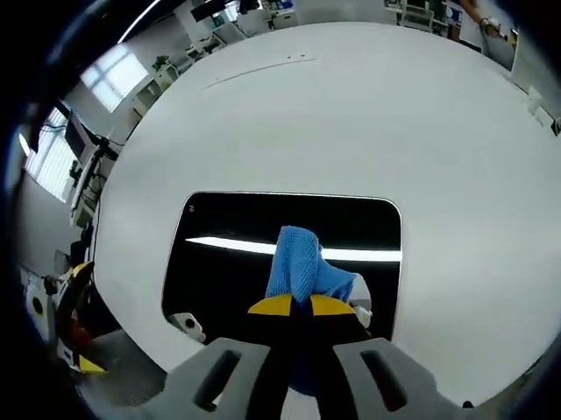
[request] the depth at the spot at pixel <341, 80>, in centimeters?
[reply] Estimated at 24.3 centimeters.
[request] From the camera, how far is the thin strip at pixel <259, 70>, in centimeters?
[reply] Approximately 33.6 centimeters.
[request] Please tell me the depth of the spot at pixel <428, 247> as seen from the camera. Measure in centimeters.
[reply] Somewhere near 12.2 centimeters.
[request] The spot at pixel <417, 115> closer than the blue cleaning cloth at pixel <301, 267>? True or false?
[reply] false
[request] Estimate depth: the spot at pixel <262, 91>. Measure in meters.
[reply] Looks like 0.280 meters.
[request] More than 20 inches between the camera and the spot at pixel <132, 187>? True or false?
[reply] false
